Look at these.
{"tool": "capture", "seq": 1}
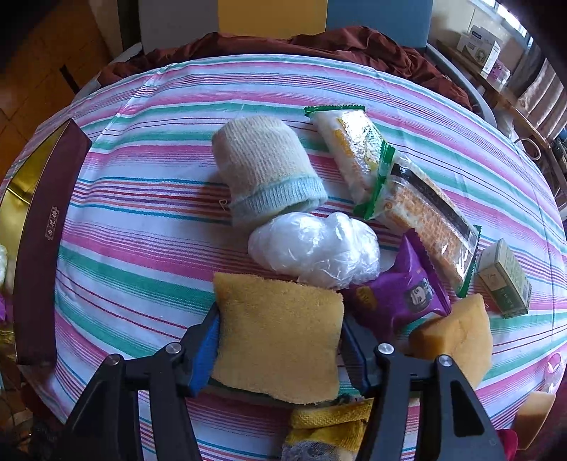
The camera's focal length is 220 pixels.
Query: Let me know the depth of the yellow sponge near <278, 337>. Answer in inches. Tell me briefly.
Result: Depth: 3.5 in.
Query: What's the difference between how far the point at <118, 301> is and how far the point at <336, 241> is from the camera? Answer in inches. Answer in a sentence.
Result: The point at <118, 301> sits 0.9 in further back.
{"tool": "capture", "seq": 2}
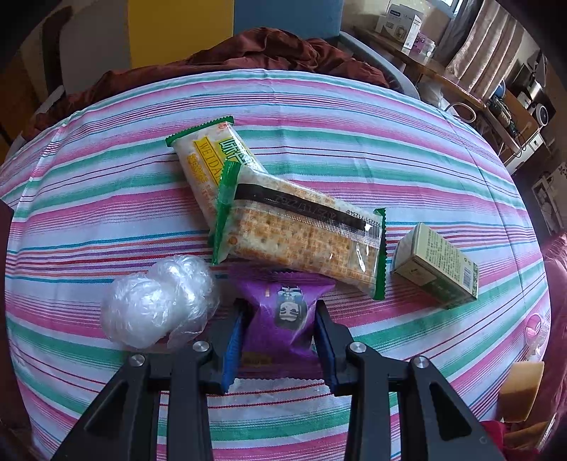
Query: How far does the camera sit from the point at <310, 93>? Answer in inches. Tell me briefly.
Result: Roughly 8.6 in from the viewpoint.
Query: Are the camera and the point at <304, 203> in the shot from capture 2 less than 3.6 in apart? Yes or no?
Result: no
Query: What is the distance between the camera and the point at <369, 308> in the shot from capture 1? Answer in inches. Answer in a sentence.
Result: The point at <369, 308> in the shot from capture 1 sits about 4.0 in away.
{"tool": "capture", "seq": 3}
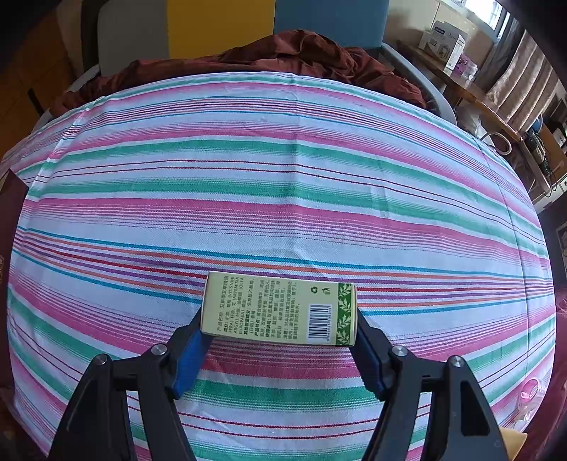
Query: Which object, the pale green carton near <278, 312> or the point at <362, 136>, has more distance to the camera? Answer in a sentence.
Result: That would be the point at <362, 136>.
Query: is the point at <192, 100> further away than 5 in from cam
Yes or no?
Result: yes
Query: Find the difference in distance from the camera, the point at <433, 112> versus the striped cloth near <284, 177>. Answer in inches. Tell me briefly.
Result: by 6.1 in
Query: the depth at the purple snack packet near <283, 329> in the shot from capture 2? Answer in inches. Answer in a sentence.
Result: I'd say 3.6 in.
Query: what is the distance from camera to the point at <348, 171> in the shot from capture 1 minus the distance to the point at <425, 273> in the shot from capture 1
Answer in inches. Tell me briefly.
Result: By about 1.6 in.
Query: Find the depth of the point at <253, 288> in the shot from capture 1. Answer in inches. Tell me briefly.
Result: Looks like 3.8 in.
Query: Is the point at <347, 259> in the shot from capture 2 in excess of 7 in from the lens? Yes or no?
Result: no
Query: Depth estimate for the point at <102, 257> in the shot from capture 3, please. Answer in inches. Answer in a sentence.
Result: The point at <102, 257> in the shot from capture 3 sits about 4.8 in away.
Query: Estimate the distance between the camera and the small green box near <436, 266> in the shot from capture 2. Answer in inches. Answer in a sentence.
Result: It's 4.4 in away.
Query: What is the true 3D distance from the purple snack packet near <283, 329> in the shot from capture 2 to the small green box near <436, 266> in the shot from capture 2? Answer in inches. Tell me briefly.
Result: Close to 4.1 in.
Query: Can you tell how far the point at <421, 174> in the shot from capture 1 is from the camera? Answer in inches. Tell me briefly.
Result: 4.5 in, roughly.
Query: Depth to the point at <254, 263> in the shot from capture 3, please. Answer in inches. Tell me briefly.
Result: Around 5.2 in.
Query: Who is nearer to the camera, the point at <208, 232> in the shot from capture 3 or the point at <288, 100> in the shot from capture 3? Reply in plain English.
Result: Should be the point at <208, 232> in the shot from capture 3.
